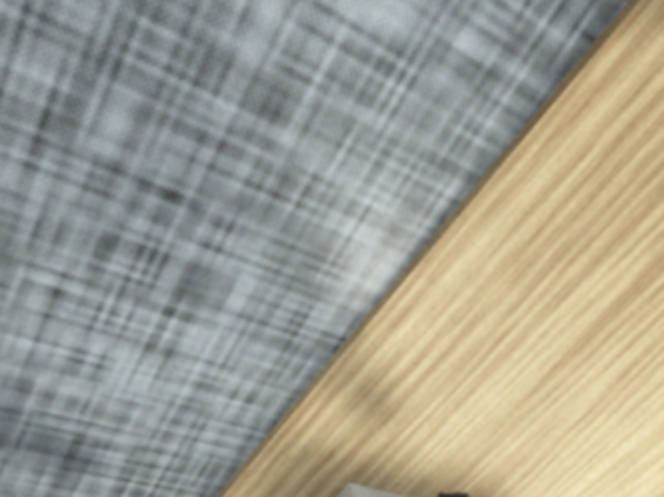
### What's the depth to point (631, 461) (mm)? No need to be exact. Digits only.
164

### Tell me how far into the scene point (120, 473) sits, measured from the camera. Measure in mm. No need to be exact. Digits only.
115

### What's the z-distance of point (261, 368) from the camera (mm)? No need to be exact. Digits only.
112

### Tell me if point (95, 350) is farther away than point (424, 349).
No

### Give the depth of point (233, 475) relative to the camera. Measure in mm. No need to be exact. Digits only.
125

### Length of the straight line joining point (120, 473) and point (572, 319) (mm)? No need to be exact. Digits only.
109

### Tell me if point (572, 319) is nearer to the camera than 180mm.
Yes

